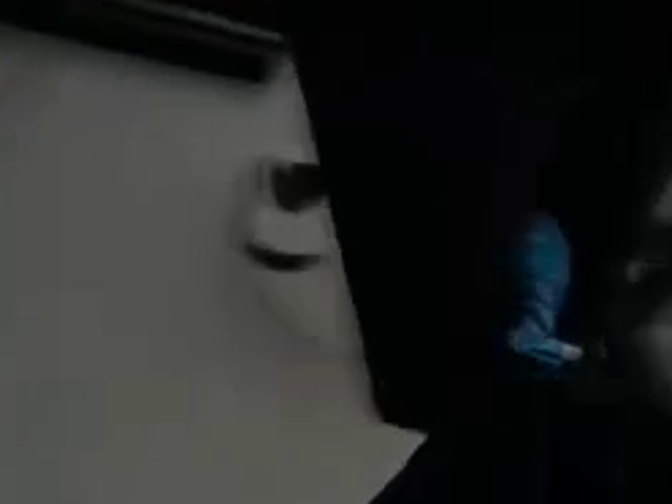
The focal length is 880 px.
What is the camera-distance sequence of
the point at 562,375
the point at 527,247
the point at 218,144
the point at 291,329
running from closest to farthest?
the point at 562,375
the point at 527,247
the point at 291,329
the point at 218,144

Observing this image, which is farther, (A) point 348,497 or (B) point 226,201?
(B) point 226,201

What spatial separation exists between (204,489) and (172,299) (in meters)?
0.079

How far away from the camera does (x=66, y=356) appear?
32.1 cm

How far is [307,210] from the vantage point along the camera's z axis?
1.105 ft

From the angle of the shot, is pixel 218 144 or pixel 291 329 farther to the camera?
pixel 218 144

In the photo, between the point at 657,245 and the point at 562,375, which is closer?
the point at 562,375

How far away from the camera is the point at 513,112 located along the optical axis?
104 mm

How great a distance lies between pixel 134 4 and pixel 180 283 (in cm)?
16.4

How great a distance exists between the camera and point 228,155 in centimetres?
42.2

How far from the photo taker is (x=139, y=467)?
305 millimetres

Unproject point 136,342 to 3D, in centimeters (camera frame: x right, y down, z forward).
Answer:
(-7.1, 3.3, 33.5)

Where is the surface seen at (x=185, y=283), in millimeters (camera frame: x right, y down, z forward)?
(-58, 12, 363)

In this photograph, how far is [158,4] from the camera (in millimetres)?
457

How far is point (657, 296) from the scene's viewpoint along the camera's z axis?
508mm

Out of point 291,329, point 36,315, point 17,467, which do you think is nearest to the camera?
point 17,467

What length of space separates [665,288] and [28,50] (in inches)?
14.33

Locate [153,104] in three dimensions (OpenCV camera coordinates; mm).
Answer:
(-83, -69, 425)

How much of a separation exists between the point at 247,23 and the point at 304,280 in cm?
17.6

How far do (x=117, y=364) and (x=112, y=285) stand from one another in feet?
0.114

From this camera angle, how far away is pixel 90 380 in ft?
1.044

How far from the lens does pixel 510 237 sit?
109 mm

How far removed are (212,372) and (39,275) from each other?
72mm
